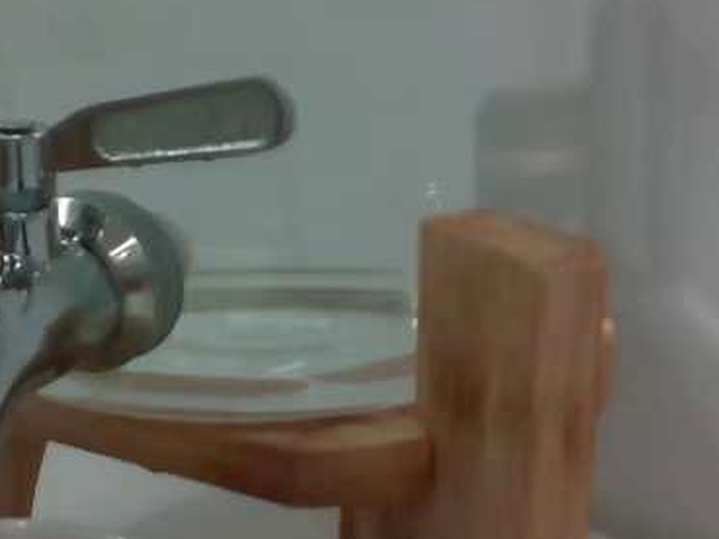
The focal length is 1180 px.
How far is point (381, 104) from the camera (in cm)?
22.1
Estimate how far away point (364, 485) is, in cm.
22.1
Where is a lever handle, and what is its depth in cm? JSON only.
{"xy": [233, 118], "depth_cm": 17.2}
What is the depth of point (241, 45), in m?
0.21
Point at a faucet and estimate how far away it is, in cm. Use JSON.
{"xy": [73, 286], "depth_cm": 20.3}
